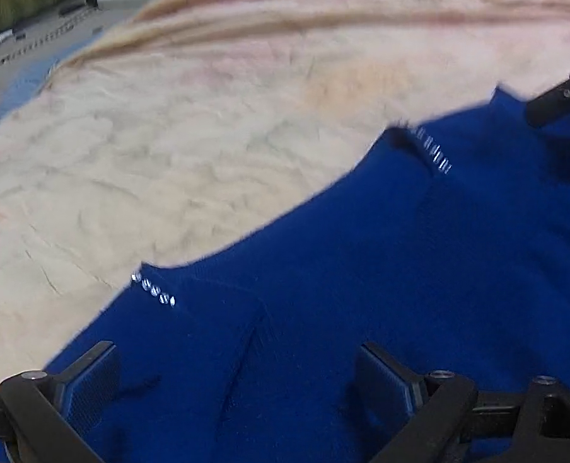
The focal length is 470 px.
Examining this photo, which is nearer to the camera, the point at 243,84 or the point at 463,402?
the point at 463,402

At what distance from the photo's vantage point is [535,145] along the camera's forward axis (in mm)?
265

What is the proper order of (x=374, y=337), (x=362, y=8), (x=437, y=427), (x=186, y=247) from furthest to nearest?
(x=362, y=8), (x=186, y=247), (x=374, y=337), (x=437, y=427)

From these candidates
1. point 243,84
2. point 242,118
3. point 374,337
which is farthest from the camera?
point 243,84

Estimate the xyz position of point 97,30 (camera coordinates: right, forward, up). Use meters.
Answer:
(-0.366, 0.826, 0.405)

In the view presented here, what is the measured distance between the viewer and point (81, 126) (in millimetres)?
399

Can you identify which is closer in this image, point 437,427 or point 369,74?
point 437,427

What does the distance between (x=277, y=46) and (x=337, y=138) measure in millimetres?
183

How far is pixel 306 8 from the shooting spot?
468 mm

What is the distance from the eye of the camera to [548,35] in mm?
386

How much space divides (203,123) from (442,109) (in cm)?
18.1

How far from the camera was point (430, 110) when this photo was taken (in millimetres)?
319

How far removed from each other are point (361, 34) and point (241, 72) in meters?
0.127

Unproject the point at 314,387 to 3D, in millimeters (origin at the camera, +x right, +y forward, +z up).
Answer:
(13, 179, -61)

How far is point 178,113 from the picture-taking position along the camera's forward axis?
1.239 feet

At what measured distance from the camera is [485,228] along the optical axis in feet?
0.747

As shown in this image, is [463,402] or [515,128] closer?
[463,402]

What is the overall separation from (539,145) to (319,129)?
0.150m

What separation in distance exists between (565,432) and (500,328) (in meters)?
0.105

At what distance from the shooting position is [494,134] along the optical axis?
284 mm

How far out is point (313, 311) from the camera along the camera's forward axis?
209 mm

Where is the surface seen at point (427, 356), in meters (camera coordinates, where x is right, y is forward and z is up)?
(0.058, 0.180, -0.050)

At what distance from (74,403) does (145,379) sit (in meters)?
0.093
